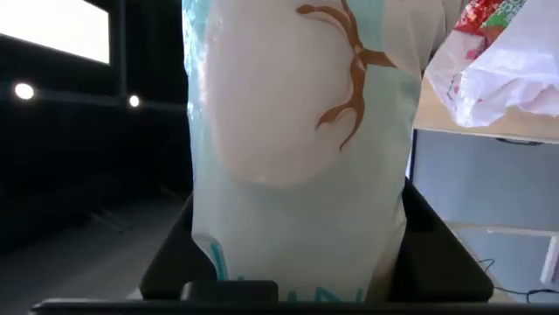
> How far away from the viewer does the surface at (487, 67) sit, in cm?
21.9 cm
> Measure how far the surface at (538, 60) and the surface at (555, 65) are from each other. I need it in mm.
12 mm
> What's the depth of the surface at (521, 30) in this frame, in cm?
20.5 cm
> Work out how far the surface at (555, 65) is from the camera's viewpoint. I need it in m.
0.206 m
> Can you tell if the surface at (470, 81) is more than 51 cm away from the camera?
No
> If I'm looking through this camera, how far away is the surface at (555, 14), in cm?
20.1 cm
